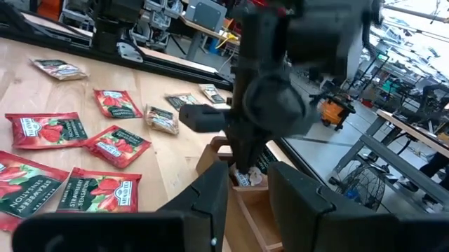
If the robot was trying to centre the red sachet at column 43, row 130, did its aim overshoot to the left?
no
Which vertical rule-of-thirds line is the red sachet at column 43, row 130 nearer to: left or right?
left
